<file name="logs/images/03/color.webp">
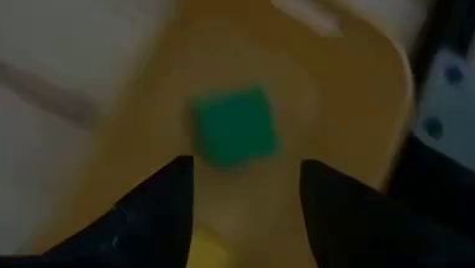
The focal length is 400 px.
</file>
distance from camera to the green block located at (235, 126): 177 mm
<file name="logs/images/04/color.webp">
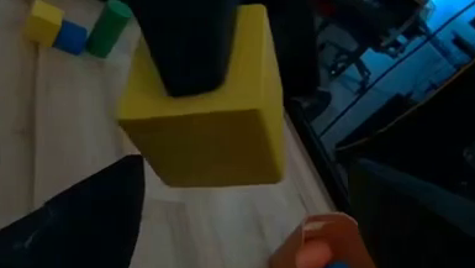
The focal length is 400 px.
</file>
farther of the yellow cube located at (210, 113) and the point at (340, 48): The point at (340, 48)
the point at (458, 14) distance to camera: 3342 mm
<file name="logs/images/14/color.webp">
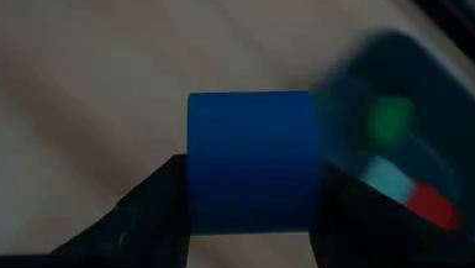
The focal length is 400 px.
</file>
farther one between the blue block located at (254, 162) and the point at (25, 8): The point at (25, 8)
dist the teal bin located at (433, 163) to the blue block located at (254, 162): 263 mm
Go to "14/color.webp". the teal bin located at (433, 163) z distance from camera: 309 mm
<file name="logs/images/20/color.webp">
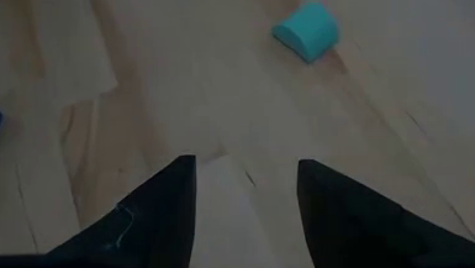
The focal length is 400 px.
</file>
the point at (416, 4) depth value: 281 mm
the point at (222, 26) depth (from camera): 286 mm
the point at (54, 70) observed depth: 279 mm
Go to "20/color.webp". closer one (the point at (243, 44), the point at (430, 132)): The point at (430, 132)
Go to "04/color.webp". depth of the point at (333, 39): 3742 mm
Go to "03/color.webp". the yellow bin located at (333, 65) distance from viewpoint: 186 mm
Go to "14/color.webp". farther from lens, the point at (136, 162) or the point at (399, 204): The point at (136, 162)
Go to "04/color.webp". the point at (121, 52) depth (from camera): 484 mm
